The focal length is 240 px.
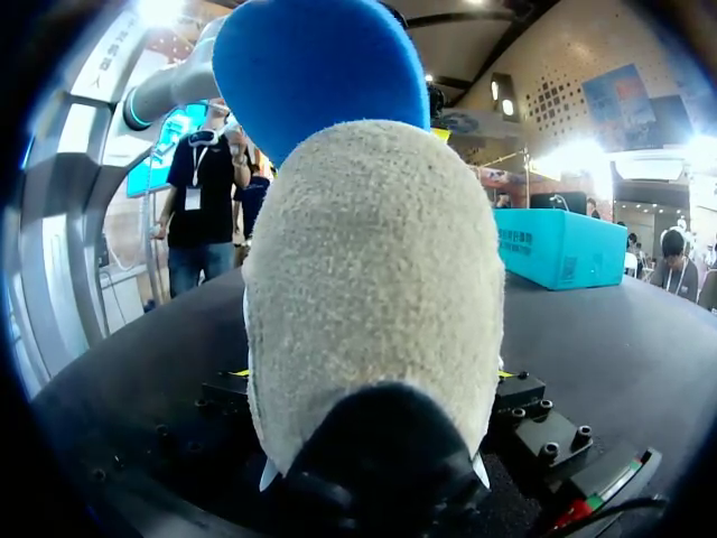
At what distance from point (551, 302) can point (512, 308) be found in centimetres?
8.5

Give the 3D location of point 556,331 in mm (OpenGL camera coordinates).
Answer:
(200, -61, -198)

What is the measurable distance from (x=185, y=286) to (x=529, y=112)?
280.81 inches

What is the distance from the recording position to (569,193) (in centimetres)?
400.3

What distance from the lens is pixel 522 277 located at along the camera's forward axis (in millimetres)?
419

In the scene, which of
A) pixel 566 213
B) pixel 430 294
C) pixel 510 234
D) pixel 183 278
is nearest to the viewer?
pixel 430 294

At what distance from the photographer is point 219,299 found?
0.967ft

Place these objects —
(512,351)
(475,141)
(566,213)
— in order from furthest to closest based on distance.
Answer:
(475,141)
(566,213)
(512,351)

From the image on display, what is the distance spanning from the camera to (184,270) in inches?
35.22

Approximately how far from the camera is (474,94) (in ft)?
15.148

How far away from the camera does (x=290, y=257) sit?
4.6cm

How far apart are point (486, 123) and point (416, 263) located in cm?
703.9

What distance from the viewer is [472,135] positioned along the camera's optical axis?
5.233 meters

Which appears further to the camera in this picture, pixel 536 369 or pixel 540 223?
pixel 540 223

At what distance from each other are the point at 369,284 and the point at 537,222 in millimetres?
458

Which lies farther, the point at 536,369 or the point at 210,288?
the point at 210,288

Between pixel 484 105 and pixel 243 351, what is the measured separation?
7.003 meters

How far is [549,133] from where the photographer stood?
12.180ft

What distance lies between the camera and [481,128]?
5.031 m

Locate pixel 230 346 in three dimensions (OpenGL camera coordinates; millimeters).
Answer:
(-132, -65, -179)

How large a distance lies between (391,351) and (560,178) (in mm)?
6526

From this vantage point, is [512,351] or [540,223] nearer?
[512,351]

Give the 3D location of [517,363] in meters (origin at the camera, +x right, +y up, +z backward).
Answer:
(0.116, -0.072, -0.157)
